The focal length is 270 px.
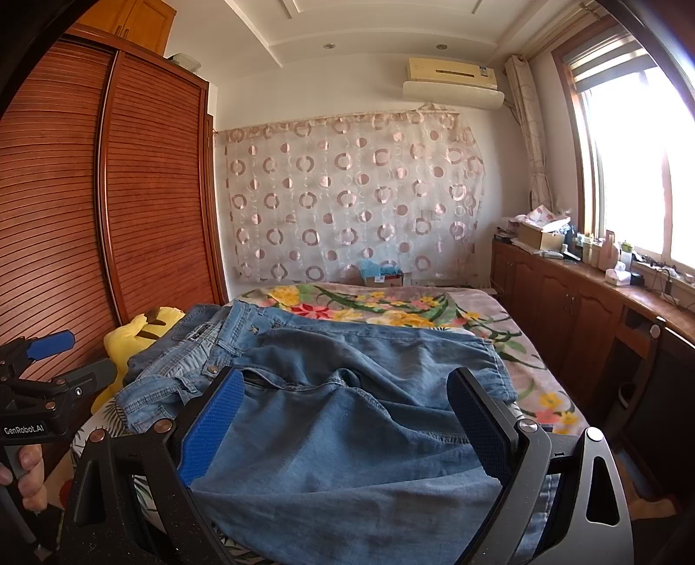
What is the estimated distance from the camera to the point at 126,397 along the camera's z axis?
0.548 feet

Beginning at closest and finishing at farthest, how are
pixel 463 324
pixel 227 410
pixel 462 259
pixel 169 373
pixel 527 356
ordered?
pixel 227 410, pixel 169 373, pixel 527 356, pixel 463 324, pixel 462 259

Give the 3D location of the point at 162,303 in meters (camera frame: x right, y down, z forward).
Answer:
(-0.816, -0.012, 1.086)

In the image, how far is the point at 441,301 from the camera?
1250 millimetres

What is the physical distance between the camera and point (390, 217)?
2006 mm

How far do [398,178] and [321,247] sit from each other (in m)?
0.81

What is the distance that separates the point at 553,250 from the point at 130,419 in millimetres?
1888

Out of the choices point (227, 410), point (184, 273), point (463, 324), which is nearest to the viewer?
point (227, 410)

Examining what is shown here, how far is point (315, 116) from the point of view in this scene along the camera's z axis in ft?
6.16

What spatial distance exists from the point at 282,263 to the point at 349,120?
131.9cm

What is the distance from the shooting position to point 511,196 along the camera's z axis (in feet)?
5.75

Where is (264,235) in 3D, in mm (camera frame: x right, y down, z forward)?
(-637, -598, 2214)

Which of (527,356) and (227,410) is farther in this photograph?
(527,356)

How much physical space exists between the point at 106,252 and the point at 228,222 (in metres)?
1.60

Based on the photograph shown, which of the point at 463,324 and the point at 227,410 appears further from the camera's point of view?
the point at 463,324

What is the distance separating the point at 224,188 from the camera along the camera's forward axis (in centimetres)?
217.7

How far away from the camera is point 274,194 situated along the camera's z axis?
2112mm

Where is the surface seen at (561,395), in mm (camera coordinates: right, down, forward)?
(549, 221, 496)

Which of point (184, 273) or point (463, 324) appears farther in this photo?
point (184, 273)

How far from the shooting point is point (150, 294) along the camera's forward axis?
1.01 metres

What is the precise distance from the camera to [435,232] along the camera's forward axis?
6.434 ft

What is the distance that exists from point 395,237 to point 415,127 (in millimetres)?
918

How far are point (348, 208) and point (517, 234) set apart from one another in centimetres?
133.0
